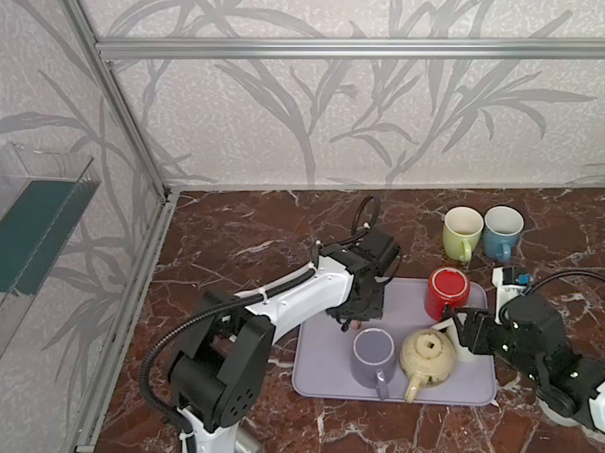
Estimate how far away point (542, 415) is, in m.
0.876
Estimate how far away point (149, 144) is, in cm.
116.1
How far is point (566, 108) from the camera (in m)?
1.111
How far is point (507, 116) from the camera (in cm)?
112.6
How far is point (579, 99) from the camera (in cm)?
109.3
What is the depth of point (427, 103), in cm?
110.1
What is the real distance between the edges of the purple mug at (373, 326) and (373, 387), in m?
0.105
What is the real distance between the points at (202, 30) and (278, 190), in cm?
41.8
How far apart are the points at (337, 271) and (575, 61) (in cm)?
73.1
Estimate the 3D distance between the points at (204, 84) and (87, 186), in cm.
39.2
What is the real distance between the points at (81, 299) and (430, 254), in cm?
73.2
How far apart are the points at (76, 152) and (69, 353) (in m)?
0.389
